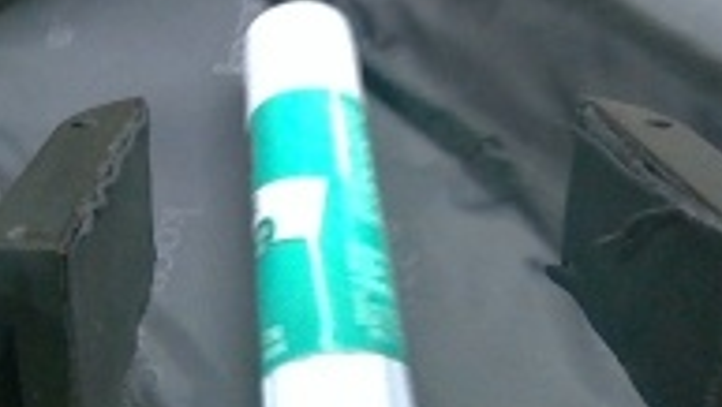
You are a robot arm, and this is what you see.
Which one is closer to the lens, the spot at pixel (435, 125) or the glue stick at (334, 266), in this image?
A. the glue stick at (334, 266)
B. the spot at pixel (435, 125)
A. the glue stick at (334, 266)
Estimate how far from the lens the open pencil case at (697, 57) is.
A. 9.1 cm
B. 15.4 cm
B. 15.4 cm
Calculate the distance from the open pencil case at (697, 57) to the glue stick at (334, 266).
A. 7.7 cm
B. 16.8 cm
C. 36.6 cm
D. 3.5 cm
A. 7.7 cm
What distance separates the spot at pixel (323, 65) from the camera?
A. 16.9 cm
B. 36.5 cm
A. 16.9 cm
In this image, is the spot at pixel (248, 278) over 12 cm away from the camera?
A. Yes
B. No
A. Yes
